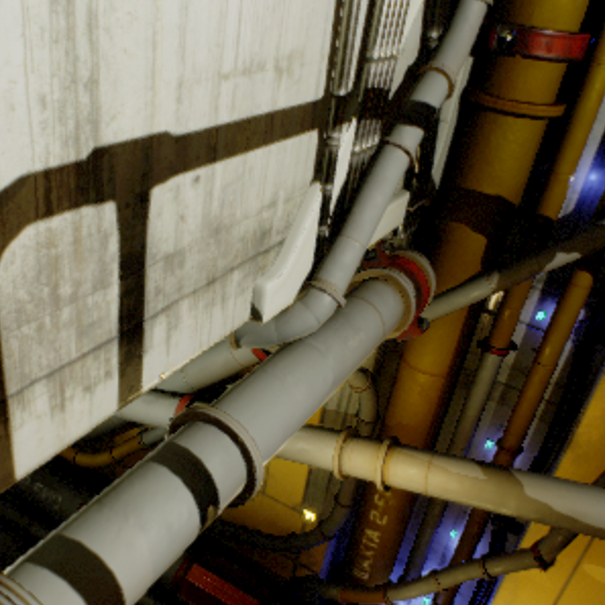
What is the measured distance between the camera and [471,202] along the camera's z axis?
268 inches

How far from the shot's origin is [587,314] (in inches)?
290

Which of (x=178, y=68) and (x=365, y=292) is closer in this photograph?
(x=178, y=68)

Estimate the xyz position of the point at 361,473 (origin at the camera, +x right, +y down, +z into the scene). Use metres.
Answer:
(0.66, 2.01, 7.48)

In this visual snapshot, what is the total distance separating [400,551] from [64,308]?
8.48m

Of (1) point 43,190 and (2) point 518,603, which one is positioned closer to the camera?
(1) point 43,190

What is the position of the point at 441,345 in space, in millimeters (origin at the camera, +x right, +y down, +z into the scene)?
(1556, 517, 7539)

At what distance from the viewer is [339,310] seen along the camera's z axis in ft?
16.5

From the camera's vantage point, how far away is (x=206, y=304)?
3.73 meters

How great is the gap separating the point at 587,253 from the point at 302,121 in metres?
3.61

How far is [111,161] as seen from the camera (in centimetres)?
264

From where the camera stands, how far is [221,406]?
375cm

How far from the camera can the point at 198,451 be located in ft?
11.1

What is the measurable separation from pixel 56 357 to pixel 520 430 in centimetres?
634

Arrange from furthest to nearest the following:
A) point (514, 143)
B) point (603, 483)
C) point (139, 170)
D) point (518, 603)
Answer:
1. point (518, 603)
2. point (603, 483)
3. point (514, 143)
4. point (139, 170)

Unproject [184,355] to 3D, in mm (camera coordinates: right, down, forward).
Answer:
(-689, 315, 3698)

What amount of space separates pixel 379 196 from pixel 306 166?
702 mm

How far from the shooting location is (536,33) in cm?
597

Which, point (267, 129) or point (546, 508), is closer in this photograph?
point (267, 129)

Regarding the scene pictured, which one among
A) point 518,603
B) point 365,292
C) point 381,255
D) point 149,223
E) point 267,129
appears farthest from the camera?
point 518,603

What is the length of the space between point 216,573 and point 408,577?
3003 millimetres

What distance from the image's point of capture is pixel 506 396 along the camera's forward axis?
8144 millimetres

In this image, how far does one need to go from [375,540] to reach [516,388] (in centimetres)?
296
